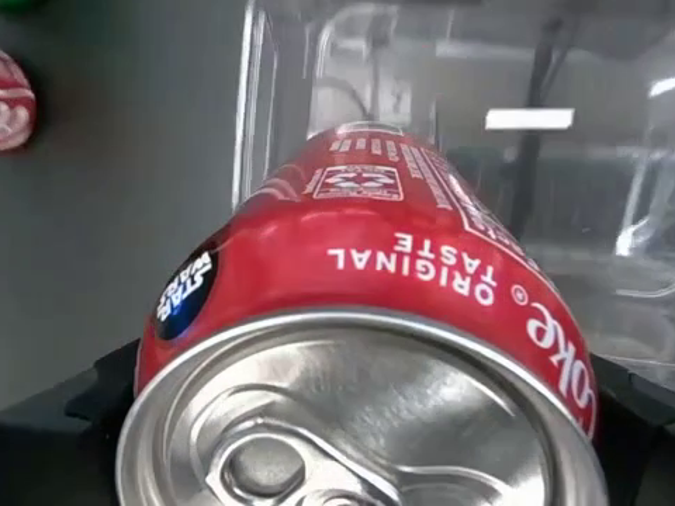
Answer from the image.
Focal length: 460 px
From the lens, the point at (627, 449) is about 66 mm away.
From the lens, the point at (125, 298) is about 287 mm away.
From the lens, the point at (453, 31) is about 251 mm away.
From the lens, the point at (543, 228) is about 268 mm away.
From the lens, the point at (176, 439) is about 61 mm away.
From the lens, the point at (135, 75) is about 263 mm away.
